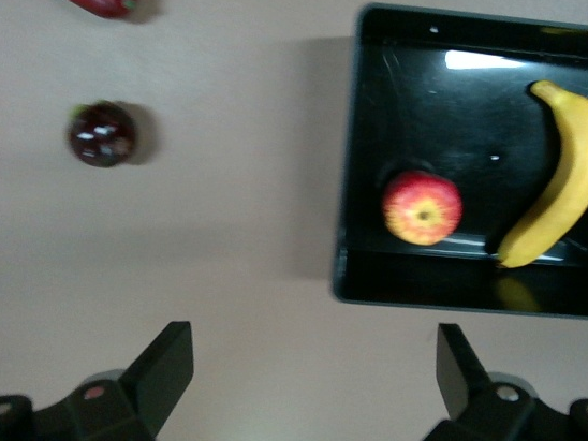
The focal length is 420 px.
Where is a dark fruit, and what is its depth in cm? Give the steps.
Location: (100, 133)
Endpoints: (97, 104), (107, 167)
Size in the image = √((107 - 97)² + (167 - 104)²) = 64 px
Actual size ≈ 5.8 cm
Depth = focal length × actual size / size in the image = 420 × 5.8 / 64 = 38.1 cm
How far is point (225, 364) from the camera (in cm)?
48.8
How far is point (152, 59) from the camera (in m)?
0.41
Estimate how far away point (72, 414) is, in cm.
9.6
